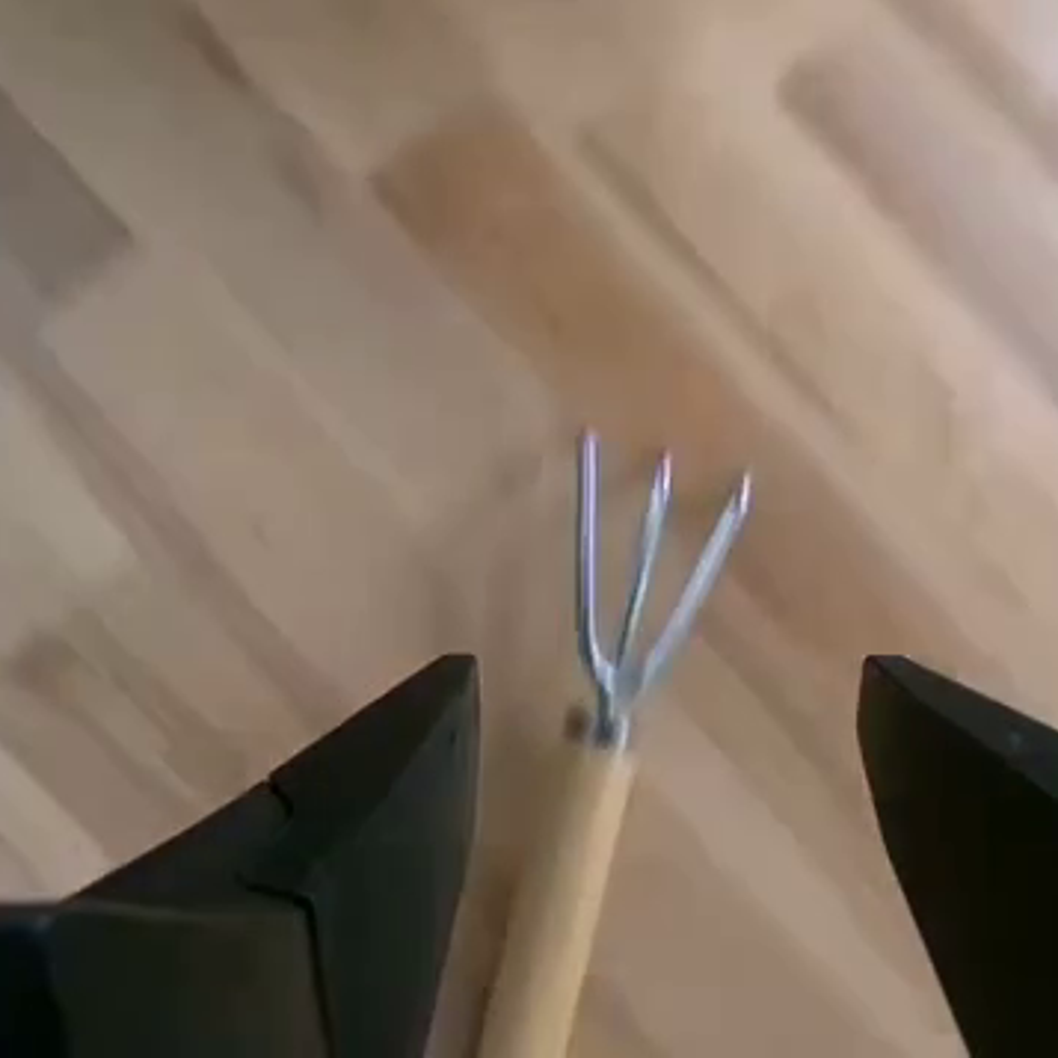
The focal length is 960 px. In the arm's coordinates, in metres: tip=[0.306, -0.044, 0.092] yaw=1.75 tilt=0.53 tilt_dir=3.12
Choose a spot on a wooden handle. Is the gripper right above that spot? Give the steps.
Wooden handle: at (561, 896)
Where the gripper would land: (588, 680)
Error right in the image ≈ -0.007 m
Error up in the image ≈ -0.041 m
Image right, in the arm's axes = (cos(yaw), sin(yaw)) = (cos(1.75), sin(1.75)) = (-0.178, 0.984)
Image up, in the arm's axes = (-sin(yaw), cos(yaw)) = (-0.984, -0.178)
Move = error right × image right + error up × image up = -0.007 × (-0.178, 0.984) + (-0.041) × (-0.984, -0.178) = (0.042, 0.000) m
New position = tip + move = (0.306, -0.044) + (0.042, 0.000) = (0.348, -0.044) m
Distance to move = √(0.042² + 0.000²) = 0.042 m
Lined up (within 0.02 m)? 0.042 ≥ 0.02, so no
